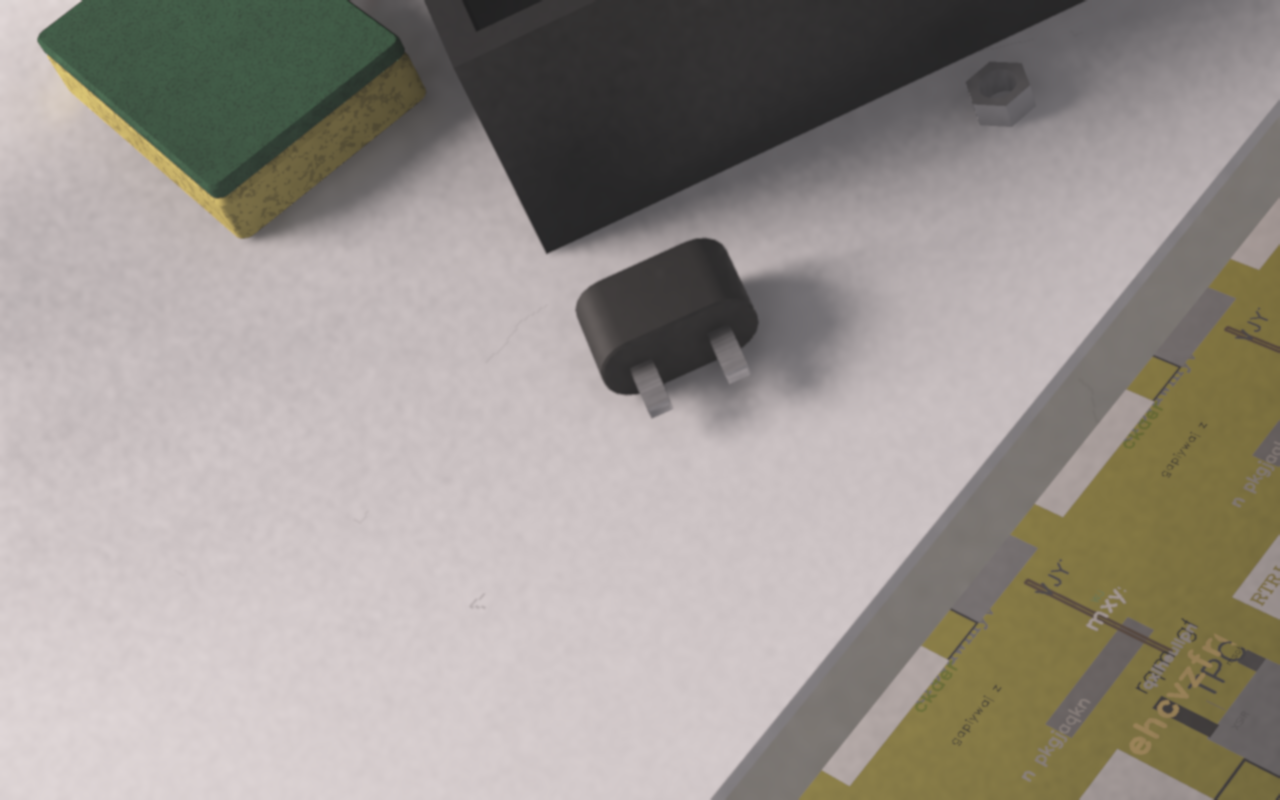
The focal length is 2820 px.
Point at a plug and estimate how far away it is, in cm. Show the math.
Pixel: (668, 321)
Endpoints: (595, 362), (747, 294)
Size in pixels = sqrt((747 - 595)**2 + (362 - 294)**2) = 167 px
Physical size ~ 4.3 cm
Distance from the camera = focal length * physical size / size in pixels = 2820 * 4.3 / 167 = 72.6 cm
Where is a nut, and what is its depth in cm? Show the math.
Pixel: (997, 83)
Endpoints: (972, 103), (1029, 84)
Size in pixels = sqrt((1029 - 972)**2 + (103 - 84)**2) = 60 px
Physical size ~ 1.6 cm
Distance from the camera = focal length * physical size / size in pixels = 2820 * 1.6 / 60 = 75.2 cm
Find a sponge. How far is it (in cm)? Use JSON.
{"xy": [236, 91], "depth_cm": 83.2}
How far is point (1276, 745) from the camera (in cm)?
169.5
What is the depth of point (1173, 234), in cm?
72.3
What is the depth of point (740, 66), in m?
0.76
